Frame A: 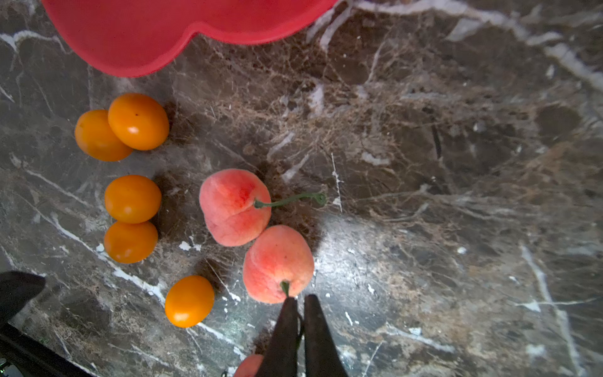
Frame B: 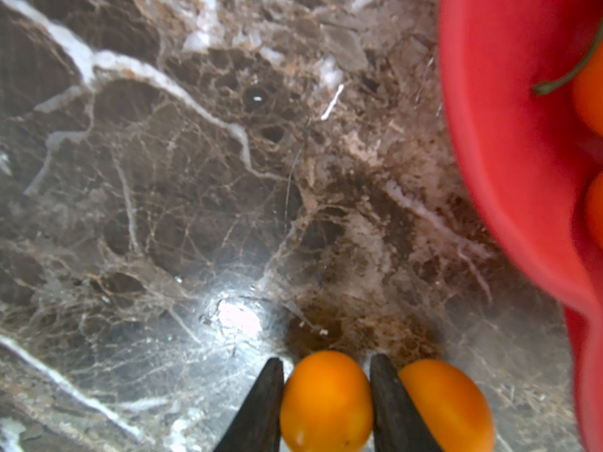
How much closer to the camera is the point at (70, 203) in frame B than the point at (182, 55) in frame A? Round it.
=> 4 centimetres
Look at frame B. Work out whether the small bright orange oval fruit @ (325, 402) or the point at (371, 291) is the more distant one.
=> the point at (371, 291)
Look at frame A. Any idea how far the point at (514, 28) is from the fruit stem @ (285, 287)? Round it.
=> 16 centimetres
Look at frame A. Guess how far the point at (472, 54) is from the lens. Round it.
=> 10 centimetres
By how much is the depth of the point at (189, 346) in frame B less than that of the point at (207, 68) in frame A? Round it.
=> 3 centimetres
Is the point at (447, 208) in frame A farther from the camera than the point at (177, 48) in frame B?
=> yes
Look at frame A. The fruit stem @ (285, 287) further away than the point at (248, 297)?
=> no
